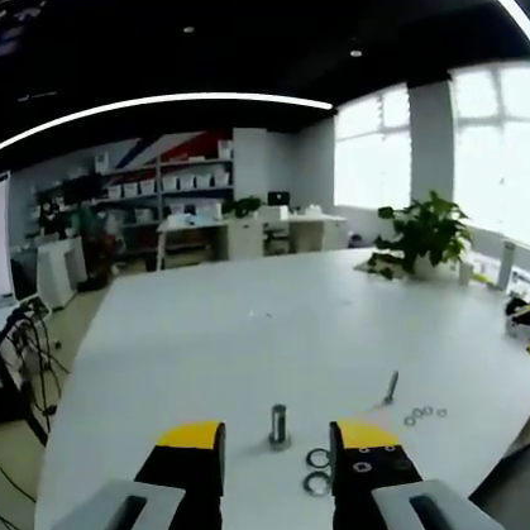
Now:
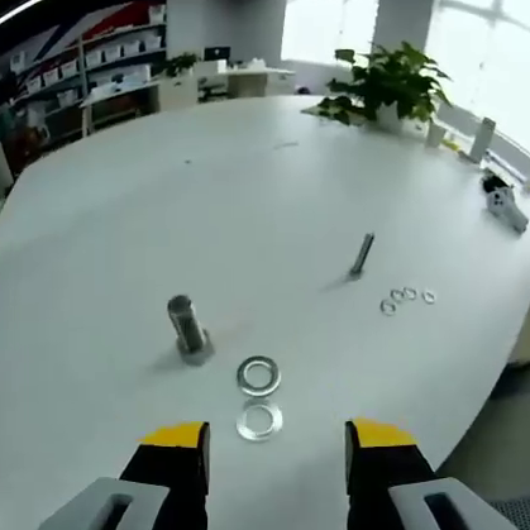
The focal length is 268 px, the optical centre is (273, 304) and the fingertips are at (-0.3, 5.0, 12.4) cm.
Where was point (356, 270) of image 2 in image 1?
[388, 398]
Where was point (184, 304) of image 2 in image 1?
[281, 409]
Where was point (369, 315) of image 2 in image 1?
[396, 427]
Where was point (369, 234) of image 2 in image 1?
[396, 371]
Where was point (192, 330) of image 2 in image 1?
[283, 427]
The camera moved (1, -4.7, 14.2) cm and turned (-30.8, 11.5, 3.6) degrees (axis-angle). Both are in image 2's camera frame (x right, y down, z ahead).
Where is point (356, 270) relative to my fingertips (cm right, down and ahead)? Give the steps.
In image 1: (388, 398)
Lens distortion: too large to triangulate
Estimated depth ≈ 29.0 cm
Right of the camera ≈ 9.2 cm
Down from the camera ≈ -3.9 cm
Offset = (right, down, depth) - fingertips = (9.2, -3.9, 29.0) - (-0.3, 5.0, 12.4) = (9.5, -8.9, 16.6) cm
Is that point where the fingertips would close? no
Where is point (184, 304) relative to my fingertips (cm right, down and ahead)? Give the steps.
In image 1: (281, 409)
Lens distortion: too large to triangulate
Estimated depth ≈ 18.1 cm
Right of the camera ≈ -6.3 cm
Down from the camera ≈ 0.0 cm
Offset = (right, down, depth) - fingertips = (-6.3, 0.0, 18.1) - (-0.3, 5.0, 12.4) = (-6.0, -5.0, 5.7) cm
Is that point where the fingertips would close? no
